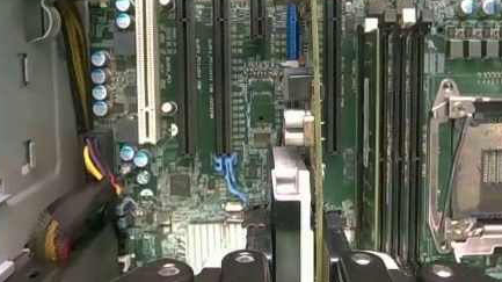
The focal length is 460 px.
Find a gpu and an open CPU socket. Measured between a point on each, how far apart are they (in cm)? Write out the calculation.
Gpu: pixel (292, 226), depth ≈ 13.3 cm
Open CPU socket: pixel (495, 168), depth ≈ 26.4 cm
Difference in the image plane ≈ 12.6 cm
Depth difference = 26.4 - 13.3 = 13.1 cm
Total distance = √(difference in the image plane² + depth difference²) = √(12.6² + 13.1²) = 18.2 cm
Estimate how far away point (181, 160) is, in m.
0.259
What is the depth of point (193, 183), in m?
0.260
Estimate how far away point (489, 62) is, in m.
0.260
